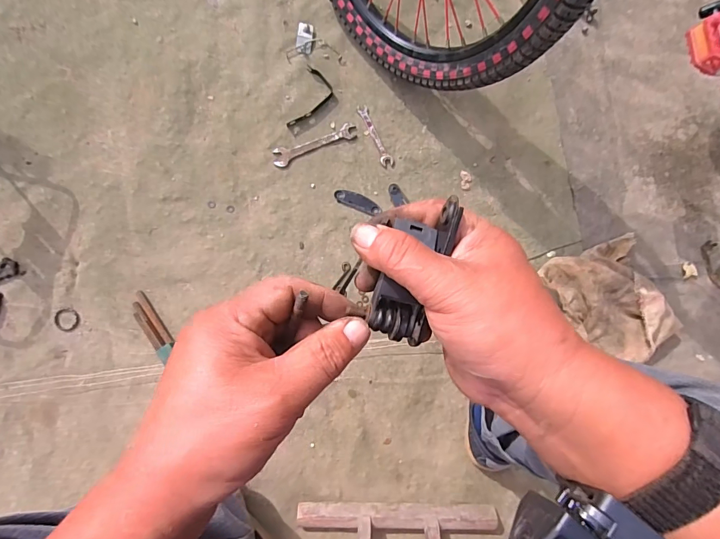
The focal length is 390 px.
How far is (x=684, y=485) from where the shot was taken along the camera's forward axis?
0.166 metres

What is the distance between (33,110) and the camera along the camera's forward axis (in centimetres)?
62.4

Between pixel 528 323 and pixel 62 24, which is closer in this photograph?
pixel 528 323

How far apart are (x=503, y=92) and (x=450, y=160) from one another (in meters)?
0.162

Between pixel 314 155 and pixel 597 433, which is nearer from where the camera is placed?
pixel 597 433

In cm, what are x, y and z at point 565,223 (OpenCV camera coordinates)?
(37.2, -8.3, 71.0)

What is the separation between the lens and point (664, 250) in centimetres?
71.2

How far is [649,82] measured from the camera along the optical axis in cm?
74.7

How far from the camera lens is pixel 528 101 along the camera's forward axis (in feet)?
2.356

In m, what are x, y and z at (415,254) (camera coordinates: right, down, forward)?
(0.027, -0.008, 0.193)

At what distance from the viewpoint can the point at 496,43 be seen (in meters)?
0.510

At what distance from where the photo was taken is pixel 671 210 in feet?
2.368

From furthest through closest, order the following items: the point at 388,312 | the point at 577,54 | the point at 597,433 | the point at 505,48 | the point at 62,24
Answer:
the point at 577,54
the point at 62,24
the point at 505,48
the point at 388,312
the point at 597,433

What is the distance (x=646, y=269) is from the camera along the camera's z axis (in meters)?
0.709

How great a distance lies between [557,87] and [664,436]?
2.399ft

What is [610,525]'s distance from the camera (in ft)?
0.541

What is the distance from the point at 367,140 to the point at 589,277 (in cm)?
43.7

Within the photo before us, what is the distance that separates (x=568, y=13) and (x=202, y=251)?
59.5 centimetres

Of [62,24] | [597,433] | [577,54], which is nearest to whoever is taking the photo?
[597,433]

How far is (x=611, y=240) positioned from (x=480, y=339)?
661mm

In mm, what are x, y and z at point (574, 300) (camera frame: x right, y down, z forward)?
(362, 53, 661)

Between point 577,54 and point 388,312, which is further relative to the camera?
point 577,54

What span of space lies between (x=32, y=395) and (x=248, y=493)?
0.376 metres
